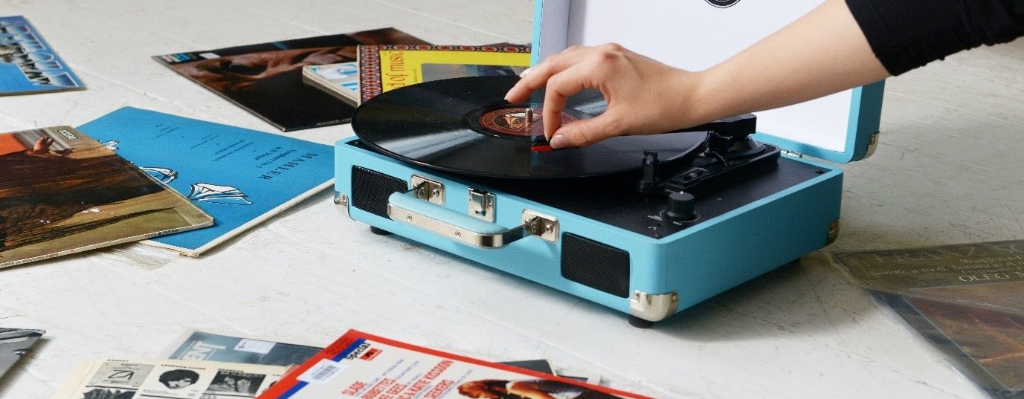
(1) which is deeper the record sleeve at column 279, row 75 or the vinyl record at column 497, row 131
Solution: record sleeve
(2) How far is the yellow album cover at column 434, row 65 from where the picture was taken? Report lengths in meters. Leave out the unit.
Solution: 1.816
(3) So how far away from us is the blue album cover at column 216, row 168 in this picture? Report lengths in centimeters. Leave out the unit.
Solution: 149.4
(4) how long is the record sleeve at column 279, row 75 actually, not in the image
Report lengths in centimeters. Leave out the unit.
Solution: 29.9
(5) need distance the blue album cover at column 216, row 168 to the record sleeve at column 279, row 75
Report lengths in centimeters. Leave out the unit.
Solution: 34.2
